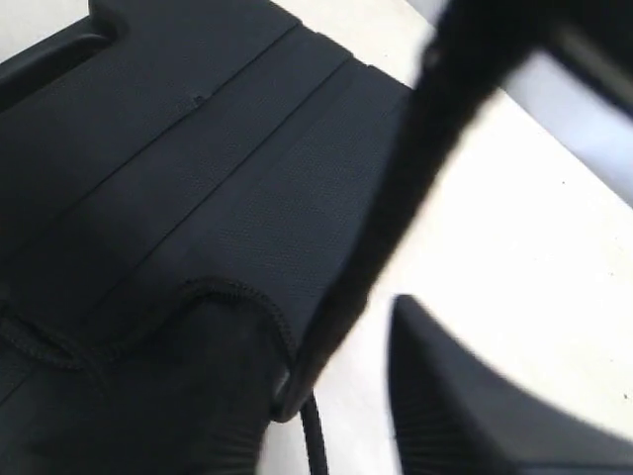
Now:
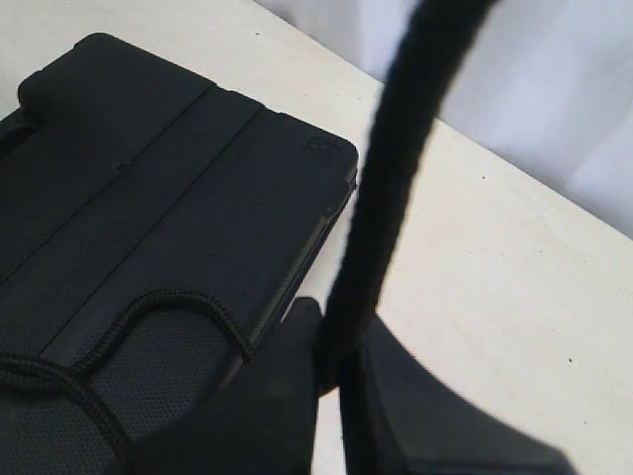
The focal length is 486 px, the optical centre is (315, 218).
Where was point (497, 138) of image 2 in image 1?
[585, 143]
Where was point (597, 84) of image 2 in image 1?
out of view
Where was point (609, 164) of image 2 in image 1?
out of view
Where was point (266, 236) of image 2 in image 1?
[338, 197]
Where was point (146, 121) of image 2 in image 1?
[227, 47]
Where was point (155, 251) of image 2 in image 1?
[219, 190]
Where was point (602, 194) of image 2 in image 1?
out of view
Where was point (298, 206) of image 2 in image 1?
[375, 172]
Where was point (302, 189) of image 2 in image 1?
[382, 154]
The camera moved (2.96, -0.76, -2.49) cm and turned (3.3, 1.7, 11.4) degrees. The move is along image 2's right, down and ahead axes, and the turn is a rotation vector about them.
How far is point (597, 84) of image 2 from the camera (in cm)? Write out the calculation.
In image 1: out of view, so can't triangulate
Depth by eye: about 34.1 cm
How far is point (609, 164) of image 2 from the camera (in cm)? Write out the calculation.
In image 1: out of view, so can't triangulate
Depth by eye: about 37.2 cm
